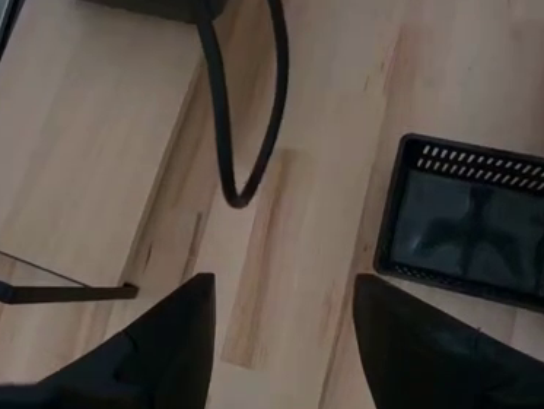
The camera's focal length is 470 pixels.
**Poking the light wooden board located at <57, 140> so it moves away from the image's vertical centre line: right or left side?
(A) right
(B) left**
A

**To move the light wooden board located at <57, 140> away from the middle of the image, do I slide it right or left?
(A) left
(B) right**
A

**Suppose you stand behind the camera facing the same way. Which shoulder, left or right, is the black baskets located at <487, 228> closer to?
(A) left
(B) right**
B

